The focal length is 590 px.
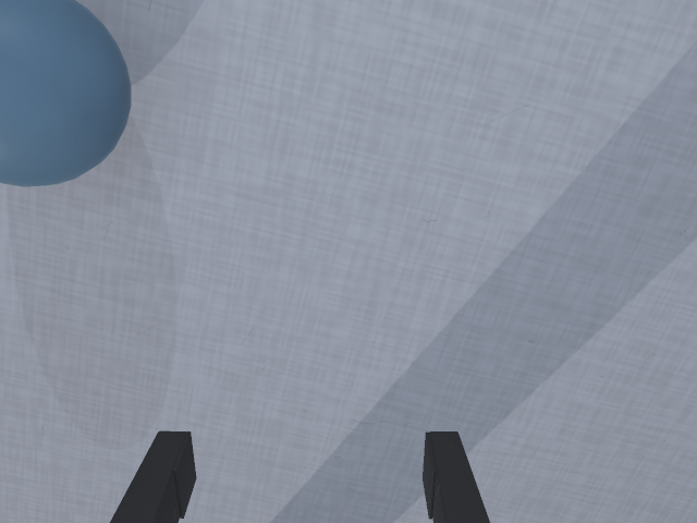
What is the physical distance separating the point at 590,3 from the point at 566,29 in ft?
0.039

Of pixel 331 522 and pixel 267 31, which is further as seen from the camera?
pixel 331 522

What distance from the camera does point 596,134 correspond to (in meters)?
0.242

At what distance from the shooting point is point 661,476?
31.3cm

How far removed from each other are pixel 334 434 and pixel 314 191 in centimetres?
13.1

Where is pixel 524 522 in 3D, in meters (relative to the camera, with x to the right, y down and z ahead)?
(0.097, 0.144, 0.329)

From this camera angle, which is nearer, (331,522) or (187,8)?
(187,8)

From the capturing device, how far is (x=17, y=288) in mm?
277

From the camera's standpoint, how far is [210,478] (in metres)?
0.322

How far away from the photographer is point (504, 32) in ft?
0.745

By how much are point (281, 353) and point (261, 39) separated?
0.469ft

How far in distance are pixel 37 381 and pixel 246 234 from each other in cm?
13.7

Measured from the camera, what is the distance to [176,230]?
0.264 metres

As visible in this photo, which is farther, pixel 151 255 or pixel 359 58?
pixel 151 255

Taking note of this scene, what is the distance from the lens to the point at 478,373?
290mm

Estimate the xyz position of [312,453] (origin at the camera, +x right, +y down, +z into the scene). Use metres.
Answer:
(-0.019, 0.101, 0.313)

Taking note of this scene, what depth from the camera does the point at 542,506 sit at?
0.323 metres

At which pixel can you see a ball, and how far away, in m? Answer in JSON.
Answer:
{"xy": [58, 92], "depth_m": 0.182}
